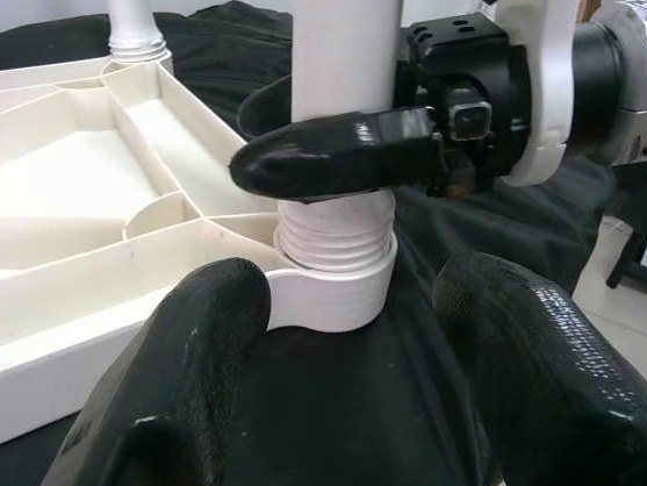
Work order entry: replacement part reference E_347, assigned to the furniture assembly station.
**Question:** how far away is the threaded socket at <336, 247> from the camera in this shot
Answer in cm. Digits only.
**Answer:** 18.1

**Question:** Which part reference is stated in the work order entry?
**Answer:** E_347

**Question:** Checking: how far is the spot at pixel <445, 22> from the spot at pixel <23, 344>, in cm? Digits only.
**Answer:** 17.8

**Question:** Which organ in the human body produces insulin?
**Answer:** The pancreas

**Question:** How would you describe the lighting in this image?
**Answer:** The scene is brightly and fairly evenly lit, with glossy highlights on the black fingers.

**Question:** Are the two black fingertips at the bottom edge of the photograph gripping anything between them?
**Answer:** No, they are open and empty.

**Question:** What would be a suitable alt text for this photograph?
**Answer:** A robotic gripper with black fingers works at a white threaded post on a ribbed white plastic frame.

